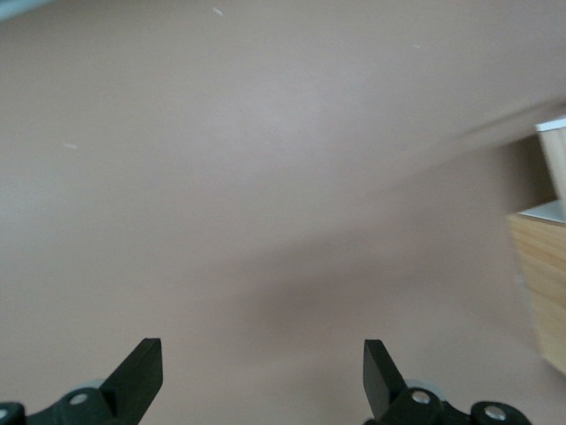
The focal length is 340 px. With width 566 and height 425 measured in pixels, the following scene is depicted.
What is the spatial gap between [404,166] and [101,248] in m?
0.543

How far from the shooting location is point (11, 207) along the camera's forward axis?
0.604m

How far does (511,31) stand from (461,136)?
17.3cm

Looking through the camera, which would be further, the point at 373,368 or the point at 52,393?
the point at 52,393

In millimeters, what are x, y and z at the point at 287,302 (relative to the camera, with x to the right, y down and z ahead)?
(4, 151, 605)

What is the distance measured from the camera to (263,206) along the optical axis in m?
0.584

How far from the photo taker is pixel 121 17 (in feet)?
1.823

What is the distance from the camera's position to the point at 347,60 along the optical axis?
543mm

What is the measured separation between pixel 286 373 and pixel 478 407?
1.886 ft

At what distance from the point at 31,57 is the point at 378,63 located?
574 mm

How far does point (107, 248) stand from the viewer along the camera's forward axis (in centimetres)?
60.5

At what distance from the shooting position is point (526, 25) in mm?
525

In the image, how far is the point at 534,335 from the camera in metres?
0.583

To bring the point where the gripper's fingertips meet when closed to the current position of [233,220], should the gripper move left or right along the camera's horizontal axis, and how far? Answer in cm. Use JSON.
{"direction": "left", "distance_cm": 8.0}

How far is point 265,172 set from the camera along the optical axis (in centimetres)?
57.5

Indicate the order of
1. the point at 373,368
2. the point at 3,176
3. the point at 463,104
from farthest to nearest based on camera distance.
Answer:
1. the point at 3,176
2. the point at 463,104
3. the point at 373,368

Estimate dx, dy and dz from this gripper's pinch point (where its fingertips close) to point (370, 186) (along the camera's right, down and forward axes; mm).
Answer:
(152, -112, 405)

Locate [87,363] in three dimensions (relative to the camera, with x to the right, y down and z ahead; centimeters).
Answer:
(-37.0, 27.5, 63.6)

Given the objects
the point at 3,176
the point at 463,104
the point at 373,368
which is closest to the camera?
the point at 373,368

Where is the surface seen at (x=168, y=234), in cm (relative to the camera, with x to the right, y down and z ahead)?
(-20.5, 3.1, 59.8)

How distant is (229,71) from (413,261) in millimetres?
441

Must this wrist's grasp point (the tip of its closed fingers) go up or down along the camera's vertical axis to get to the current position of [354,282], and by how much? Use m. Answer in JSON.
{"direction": "down", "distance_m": 0.053}

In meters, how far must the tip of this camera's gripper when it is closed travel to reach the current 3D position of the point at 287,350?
0.487

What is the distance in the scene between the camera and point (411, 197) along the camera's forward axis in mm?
569

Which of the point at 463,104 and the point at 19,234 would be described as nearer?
the point at 463,104

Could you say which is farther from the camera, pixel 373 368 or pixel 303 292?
pixel 303 292

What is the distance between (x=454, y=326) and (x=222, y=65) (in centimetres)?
59.1
